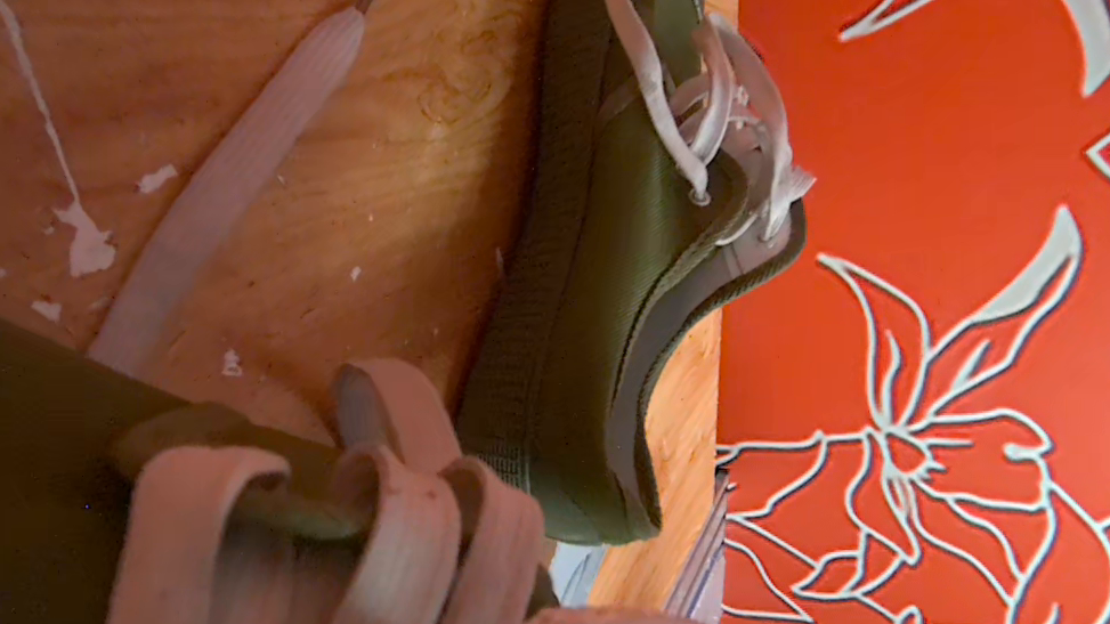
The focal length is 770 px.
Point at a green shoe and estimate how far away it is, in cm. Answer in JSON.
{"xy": [666, 219], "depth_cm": 26.7}
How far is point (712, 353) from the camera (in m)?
0.631
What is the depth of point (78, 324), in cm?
14.9
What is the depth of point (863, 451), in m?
0.700
